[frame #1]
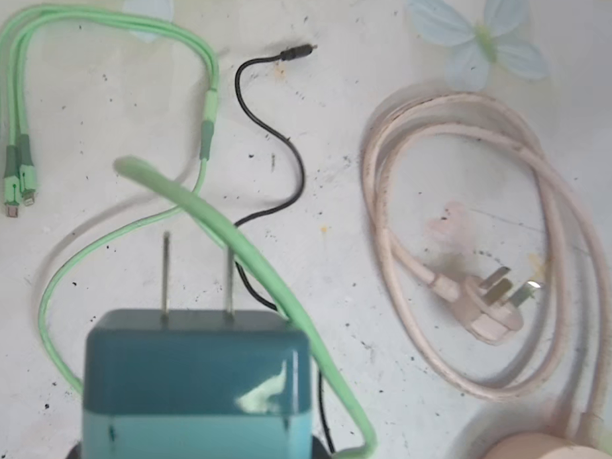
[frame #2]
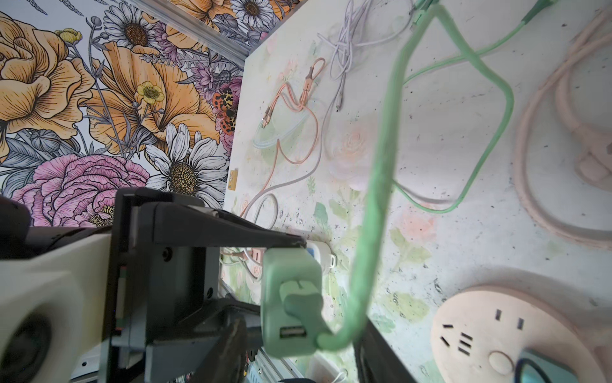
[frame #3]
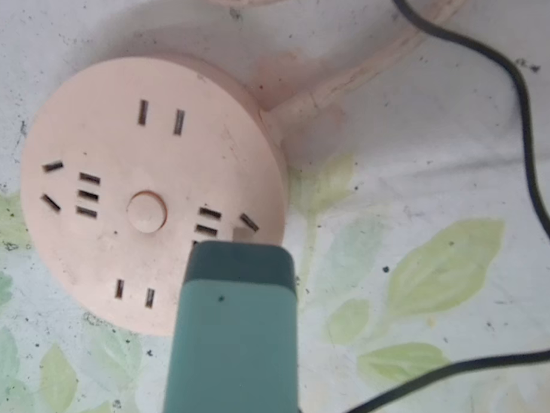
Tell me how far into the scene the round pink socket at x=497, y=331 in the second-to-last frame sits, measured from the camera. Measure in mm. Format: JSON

{"answer_mm": 170}

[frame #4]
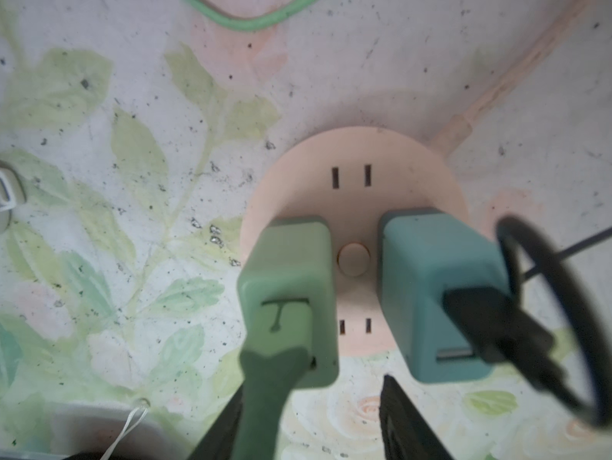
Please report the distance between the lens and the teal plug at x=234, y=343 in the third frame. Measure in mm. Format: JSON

{"answer_mm": 79}

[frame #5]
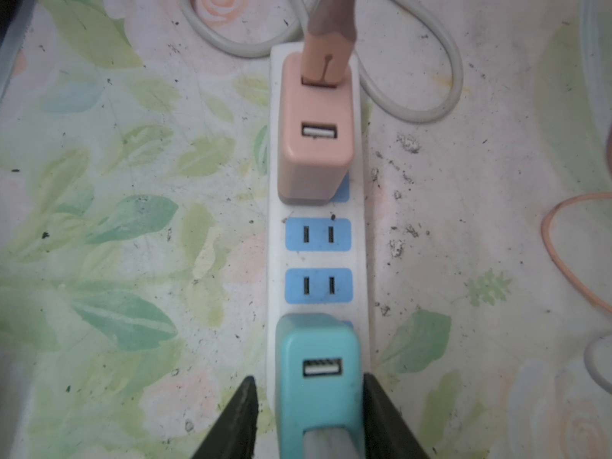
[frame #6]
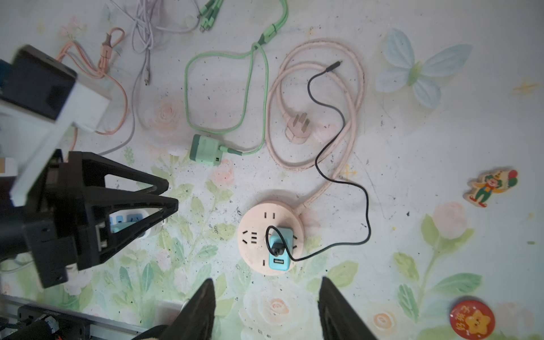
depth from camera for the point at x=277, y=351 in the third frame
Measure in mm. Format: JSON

{"answer_mm": 80}

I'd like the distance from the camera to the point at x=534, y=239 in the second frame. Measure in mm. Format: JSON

{"answer_mm": 180}

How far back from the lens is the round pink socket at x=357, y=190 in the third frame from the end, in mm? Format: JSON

{"answer_mm": 102}

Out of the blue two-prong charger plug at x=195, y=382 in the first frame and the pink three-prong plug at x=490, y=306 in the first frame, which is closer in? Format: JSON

{"answer": "blue two-prong charger plug"}

